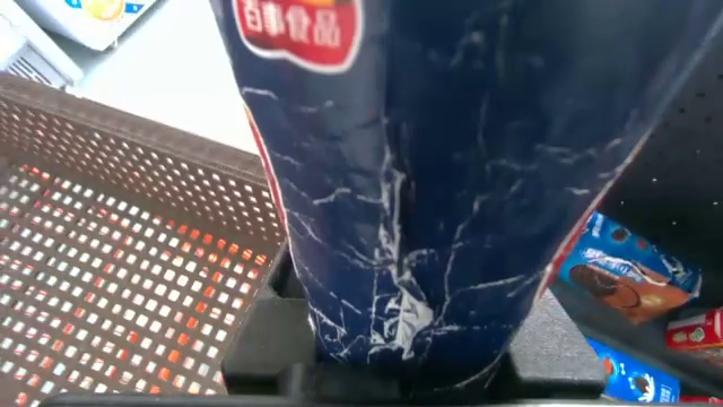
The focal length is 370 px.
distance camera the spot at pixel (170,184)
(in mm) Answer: 246
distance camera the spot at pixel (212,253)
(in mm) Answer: 265
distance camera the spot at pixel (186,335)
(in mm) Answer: 243
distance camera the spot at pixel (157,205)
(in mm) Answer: 272
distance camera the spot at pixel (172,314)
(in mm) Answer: 249
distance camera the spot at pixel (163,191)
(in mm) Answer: 258
